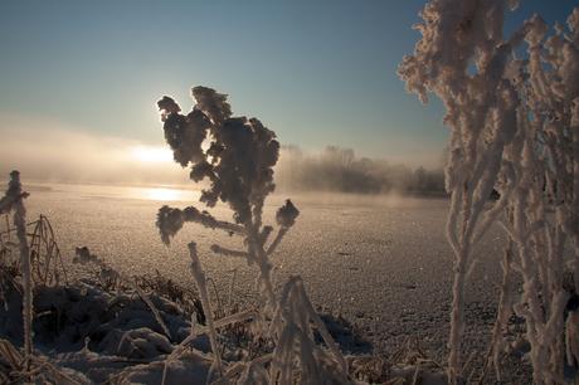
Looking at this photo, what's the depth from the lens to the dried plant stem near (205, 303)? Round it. 24 inches
